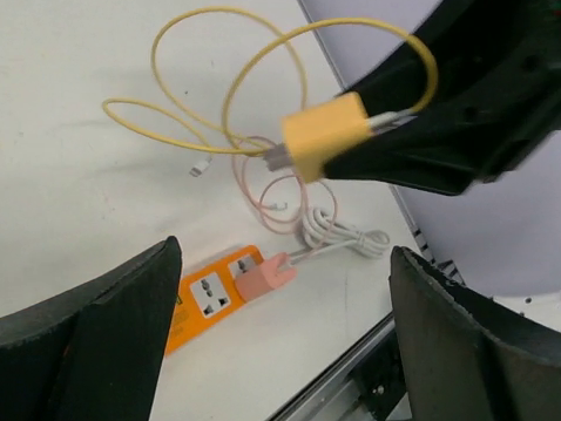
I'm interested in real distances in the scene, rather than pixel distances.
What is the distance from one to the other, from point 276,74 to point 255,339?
1.309 ft

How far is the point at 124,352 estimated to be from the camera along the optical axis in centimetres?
10.5

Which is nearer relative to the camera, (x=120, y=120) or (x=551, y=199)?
(x=120, y=120)

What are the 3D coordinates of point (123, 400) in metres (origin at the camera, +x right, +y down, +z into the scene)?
(-0.035, 0.042, 0.105)

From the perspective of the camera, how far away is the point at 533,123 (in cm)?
19.4

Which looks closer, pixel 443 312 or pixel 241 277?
pixel 443 312

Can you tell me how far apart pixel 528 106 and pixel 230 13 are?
1.852 ft

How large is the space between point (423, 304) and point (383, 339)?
531 millimetres

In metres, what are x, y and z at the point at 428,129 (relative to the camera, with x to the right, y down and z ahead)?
(0.069, -0.038, 0.209)

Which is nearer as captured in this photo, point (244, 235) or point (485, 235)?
point (244, 235)

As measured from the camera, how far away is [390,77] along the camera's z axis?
233 millimetres

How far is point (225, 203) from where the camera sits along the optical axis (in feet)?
1.706

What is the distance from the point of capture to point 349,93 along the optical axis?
24.0 centimetres

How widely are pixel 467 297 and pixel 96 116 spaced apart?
42.6cm

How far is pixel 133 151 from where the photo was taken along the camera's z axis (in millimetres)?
461

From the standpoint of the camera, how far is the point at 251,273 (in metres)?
0.430

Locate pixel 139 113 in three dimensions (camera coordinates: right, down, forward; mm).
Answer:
(-147, -102, 484)

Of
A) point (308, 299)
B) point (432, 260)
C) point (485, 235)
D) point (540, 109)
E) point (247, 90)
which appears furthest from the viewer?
point (432, 260)

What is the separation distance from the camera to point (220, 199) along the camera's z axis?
51.5 cm

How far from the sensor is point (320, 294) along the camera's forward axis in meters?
0.571

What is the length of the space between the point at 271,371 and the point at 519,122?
0.365m

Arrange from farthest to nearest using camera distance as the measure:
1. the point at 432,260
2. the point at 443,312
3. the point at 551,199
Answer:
the point at 432,260 > the point at 551,199 > the point at 443,312
